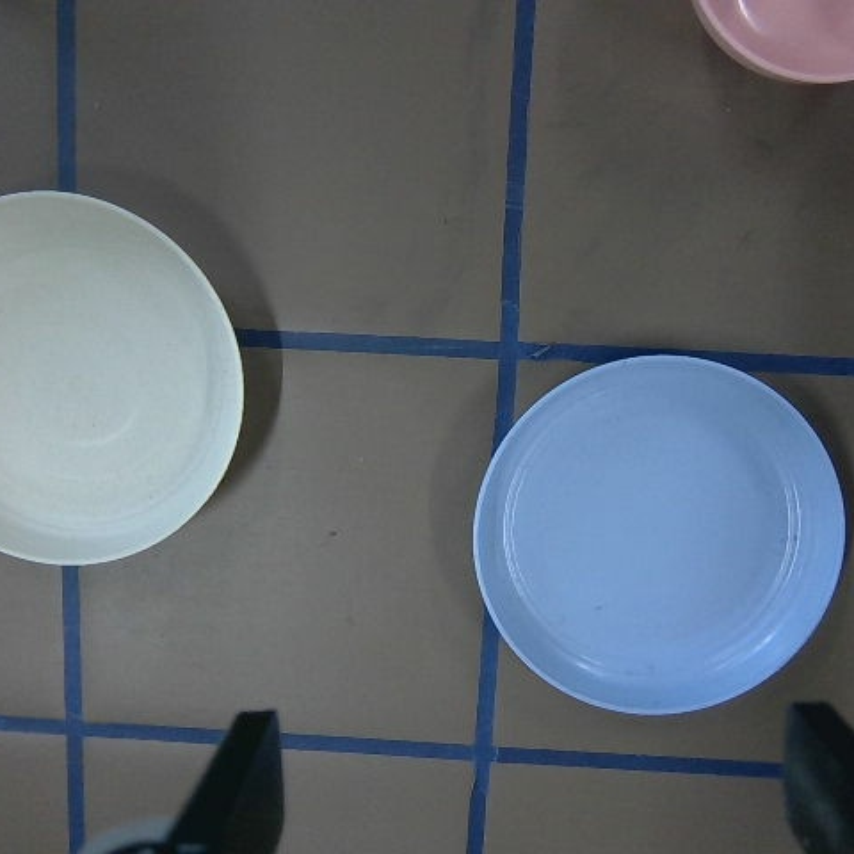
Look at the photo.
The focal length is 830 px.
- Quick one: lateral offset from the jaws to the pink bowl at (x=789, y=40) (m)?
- Just about 0.151 m to the right.
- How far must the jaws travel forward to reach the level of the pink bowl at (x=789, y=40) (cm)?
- 28.8 cm.
